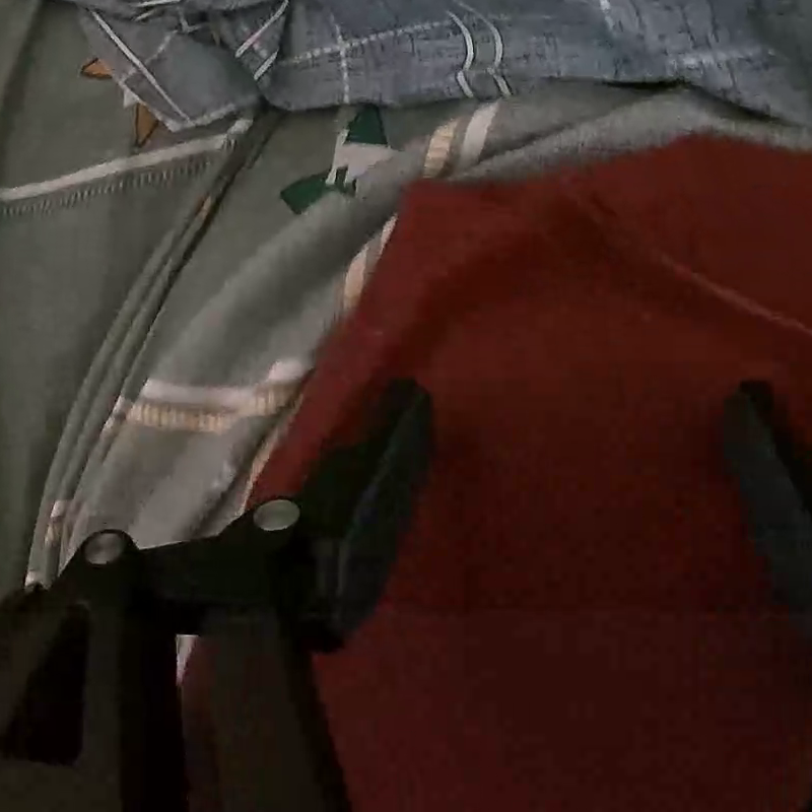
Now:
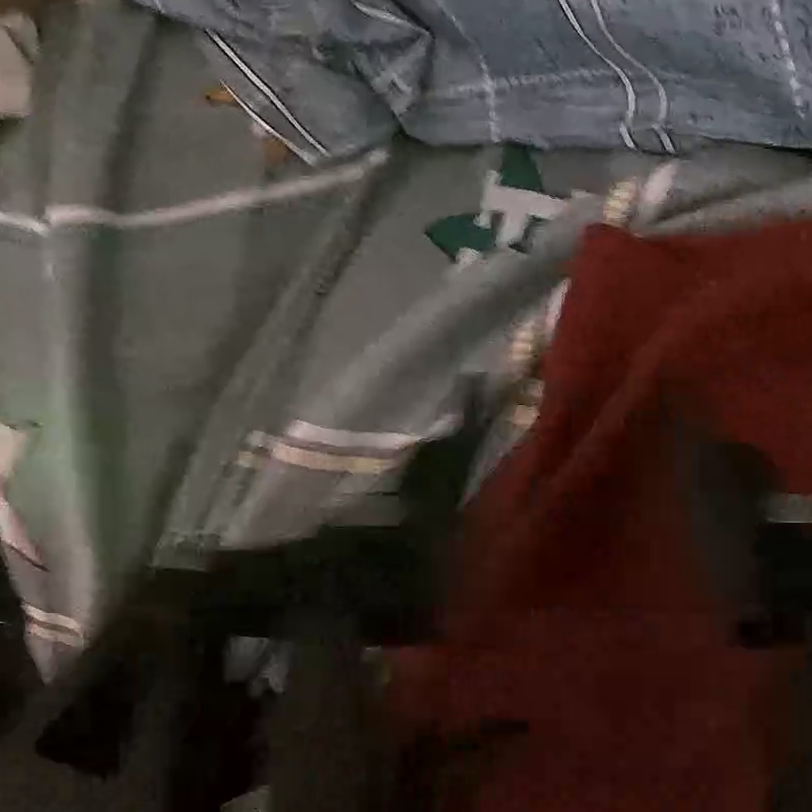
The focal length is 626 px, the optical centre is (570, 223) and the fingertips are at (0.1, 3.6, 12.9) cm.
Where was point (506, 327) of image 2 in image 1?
[335, 270]
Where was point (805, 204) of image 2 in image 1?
[629, 134]
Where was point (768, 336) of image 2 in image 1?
[589, 274]
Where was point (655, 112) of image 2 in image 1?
[491, 57]
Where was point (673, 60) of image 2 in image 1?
out of view
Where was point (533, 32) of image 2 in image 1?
out of view
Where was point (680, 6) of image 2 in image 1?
out of view
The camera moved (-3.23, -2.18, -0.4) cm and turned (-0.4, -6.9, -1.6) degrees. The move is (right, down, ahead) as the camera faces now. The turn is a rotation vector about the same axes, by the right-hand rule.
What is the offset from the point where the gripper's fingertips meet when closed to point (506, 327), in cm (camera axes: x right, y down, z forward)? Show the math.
In image 1: (335, 270)
Lens distortion: too large to triangulate
Depth by eye ≈ 20.7 cm
Right of the camera = (x - centre x) * depth / focal length = (506 - 570) * 20.7 / 626 = -2.1 cm
Down from the camera = (y - centre y) * depth / focal length = (327 - 223) * 20.7 / 626 = 3.4 cm
Offset = (right, down, depth) - fingertips = (-2.1, 3.4, 20.7) - (0.1, 3.6, 12.9) = (-2.2, -0.2, 7.8) cm
Is that point where the fingertips would close? no
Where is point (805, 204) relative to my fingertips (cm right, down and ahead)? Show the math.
In image 1: (629, 134)
Lens distortion: too large to triangulate
Depth by eye ≈ 18.7 cm
Right of the camera ≈ 7.4 cm
Down from the camera ≈ -0.6 cm
Offset = (right, down, depth) - fingertips = (7.4, -0.6, 18.7) - (0.1, 3.6, 12.9) = (7.3, -4.2, 5.8) cm
Is that point where the fingertips would close? no
